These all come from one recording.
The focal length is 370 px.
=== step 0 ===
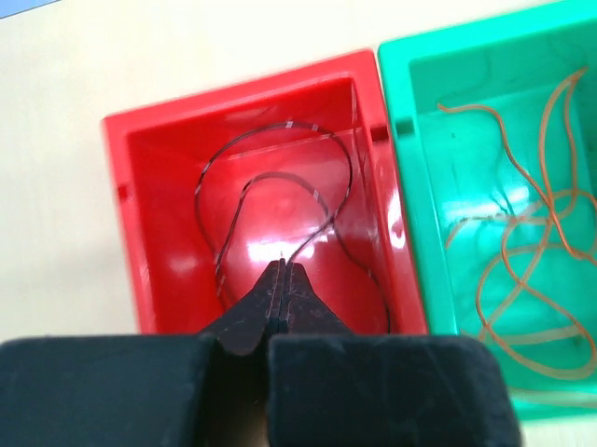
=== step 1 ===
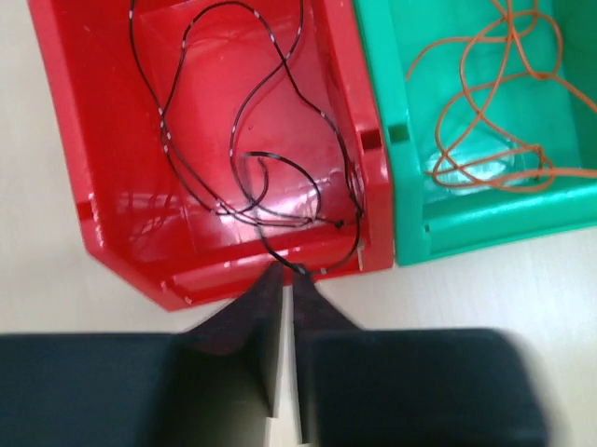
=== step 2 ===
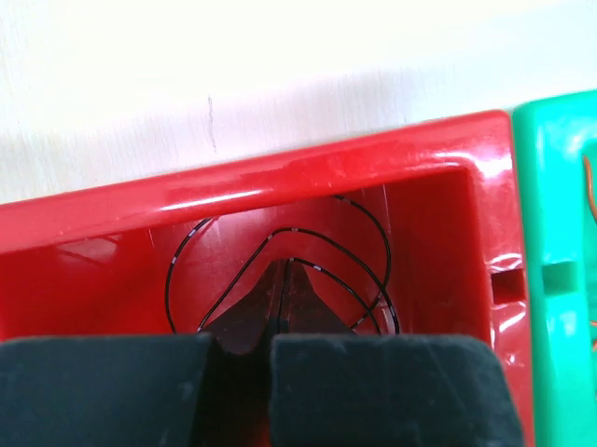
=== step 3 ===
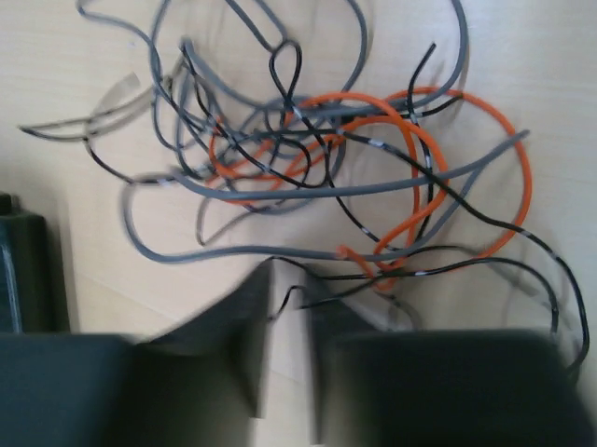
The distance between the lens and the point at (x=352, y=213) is 137 millimeters.
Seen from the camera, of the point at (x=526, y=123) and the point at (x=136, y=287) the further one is the point at (x=136, y=287).
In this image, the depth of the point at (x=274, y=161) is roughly 146 millimeters.
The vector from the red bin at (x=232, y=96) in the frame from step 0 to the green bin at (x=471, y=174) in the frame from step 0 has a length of 139 millimeters.
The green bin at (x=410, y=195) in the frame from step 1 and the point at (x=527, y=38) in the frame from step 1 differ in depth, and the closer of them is the green bin at (x=410, y=195) in the frame from step 1.
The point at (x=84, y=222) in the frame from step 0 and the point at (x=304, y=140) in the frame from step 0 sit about 162 millimeters from each other.
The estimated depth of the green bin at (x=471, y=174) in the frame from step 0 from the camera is 206 millimeters.
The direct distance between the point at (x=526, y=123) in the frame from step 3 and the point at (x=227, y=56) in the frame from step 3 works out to 111 millimeters.
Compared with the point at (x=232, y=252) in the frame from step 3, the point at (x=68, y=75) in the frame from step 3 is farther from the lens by 28 millimeters.
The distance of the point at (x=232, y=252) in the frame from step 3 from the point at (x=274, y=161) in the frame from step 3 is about 47 millimeters.
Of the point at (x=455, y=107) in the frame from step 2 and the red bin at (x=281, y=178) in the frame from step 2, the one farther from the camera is the point at (x=455, y=107) in the frame from step 2.
